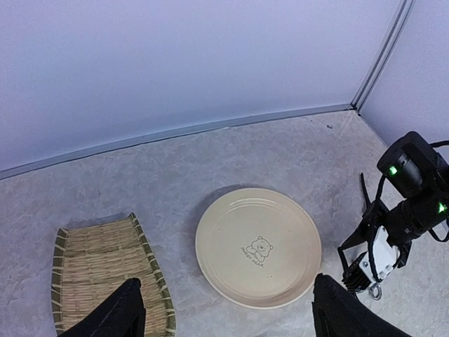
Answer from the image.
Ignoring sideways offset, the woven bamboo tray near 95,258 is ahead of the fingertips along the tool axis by 162 mm.
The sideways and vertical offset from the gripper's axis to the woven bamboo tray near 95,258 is 189 mm left and 167 mm down.
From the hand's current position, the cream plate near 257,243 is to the right.
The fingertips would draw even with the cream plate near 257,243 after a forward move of 226 mm.
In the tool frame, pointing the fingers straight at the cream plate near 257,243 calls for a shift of 52 mm right and 187 mm down.
